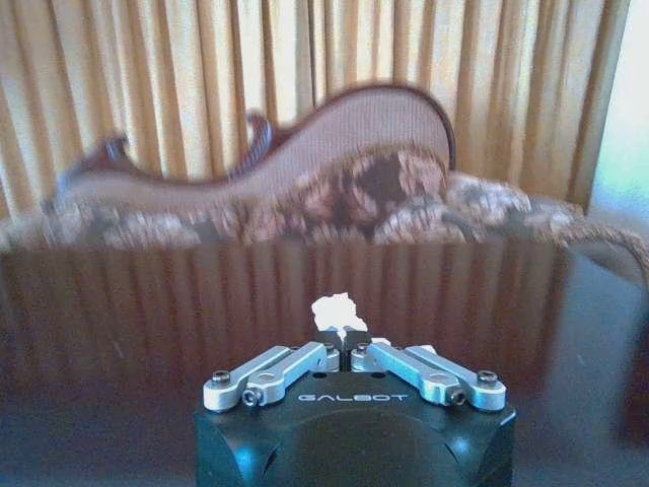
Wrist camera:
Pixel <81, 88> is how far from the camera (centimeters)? 199.8 centimeters
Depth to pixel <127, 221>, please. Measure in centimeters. 142.2 centimeters
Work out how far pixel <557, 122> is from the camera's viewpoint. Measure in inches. 84.9 inches
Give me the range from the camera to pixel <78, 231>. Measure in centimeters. 136.9 centimeters
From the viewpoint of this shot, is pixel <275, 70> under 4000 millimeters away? Yep
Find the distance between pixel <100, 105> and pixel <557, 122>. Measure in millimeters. 2429 millimeters
